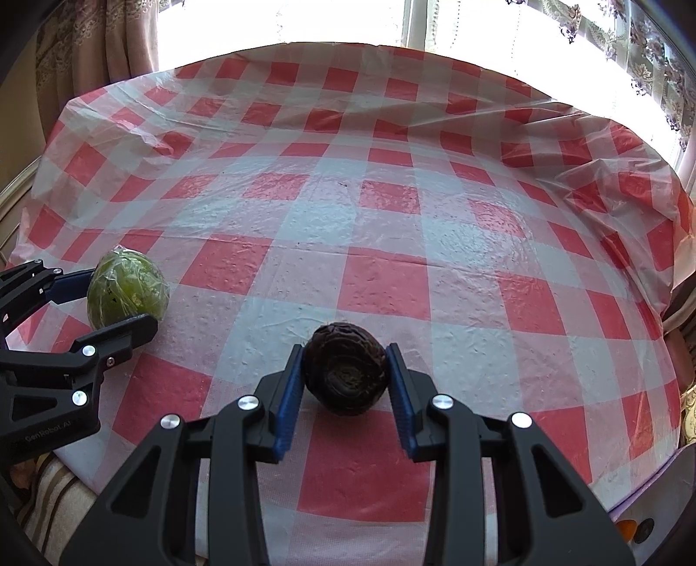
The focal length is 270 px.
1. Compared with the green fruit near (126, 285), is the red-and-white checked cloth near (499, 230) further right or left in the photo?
Right.
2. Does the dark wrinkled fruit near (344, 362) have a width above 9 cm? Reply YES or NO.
NO.
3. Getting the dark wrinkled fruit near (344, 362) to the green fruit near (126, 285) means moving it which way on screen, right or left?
Left.
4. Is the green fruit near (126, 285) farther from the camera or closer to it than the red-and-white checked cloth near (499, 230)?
Closer.
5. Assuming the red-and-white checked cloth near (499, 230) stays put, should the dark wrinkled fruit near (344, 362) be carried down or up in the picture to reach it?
Up.
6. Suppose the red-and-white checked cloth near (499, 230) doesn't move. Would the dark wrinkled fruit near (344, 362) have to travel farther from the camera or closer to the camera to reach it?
Farther.
